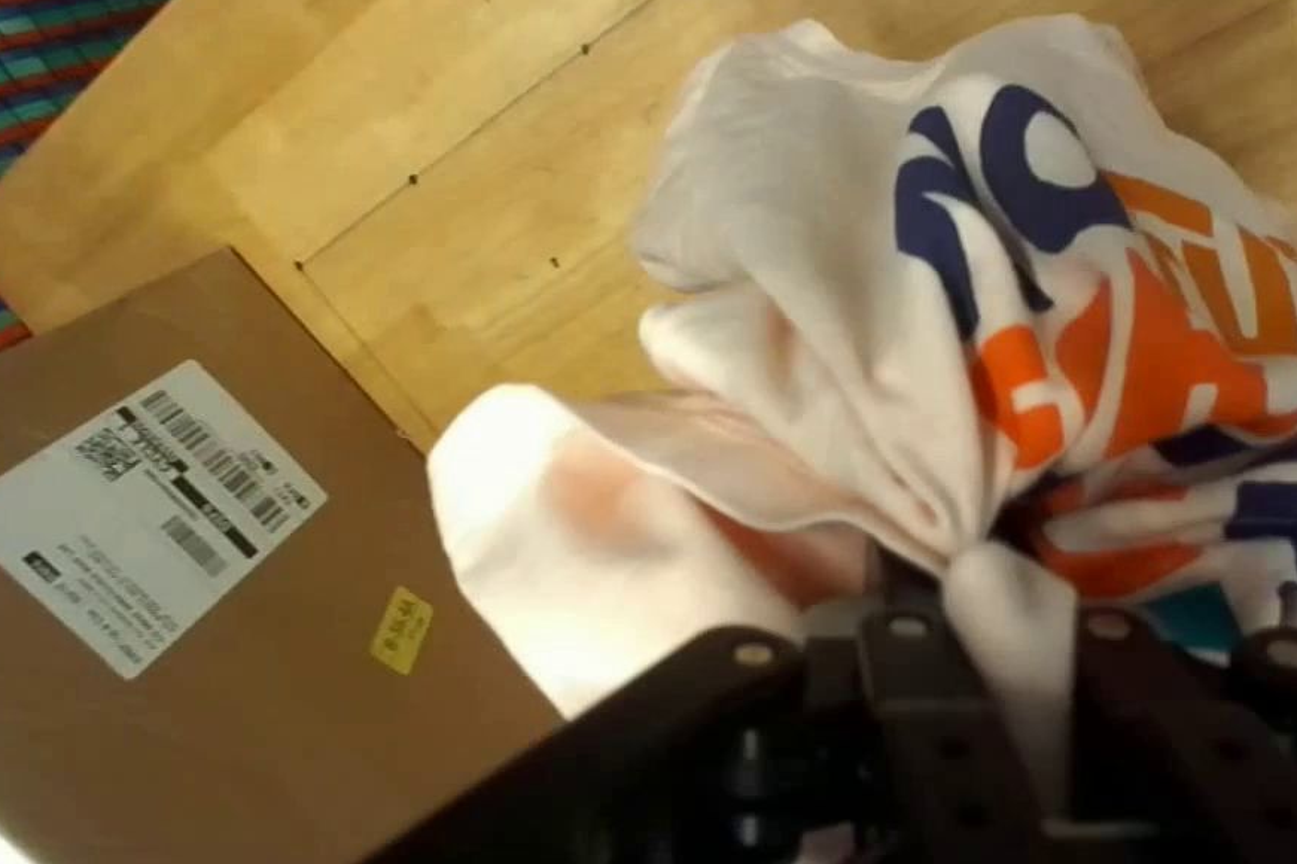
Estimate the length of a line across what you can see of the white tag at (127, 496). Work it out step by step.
Actual size ≈ 10.2 cm
Edge pixels: (70, 434), (219, 596)
Size in pixels = √((219 - 70)² + (596 - 434)²) = 220 px
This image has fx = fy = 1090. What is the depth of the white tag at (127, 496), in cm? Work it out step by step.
Distance from the camera = focal length · actual size / size in pixels = 1090 · 10.2 / 220 = 50.5 cm
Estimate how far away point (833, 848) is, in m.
0.129
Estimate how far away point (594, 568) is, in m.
0.159
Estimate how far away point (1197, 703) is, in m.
0.106
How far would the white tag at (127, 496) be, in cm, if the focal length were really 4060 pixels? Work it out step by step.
Distance from the camera = focal length · actual size / size in pixels = 4060 · 10.2 / 220 = 188.2 cm
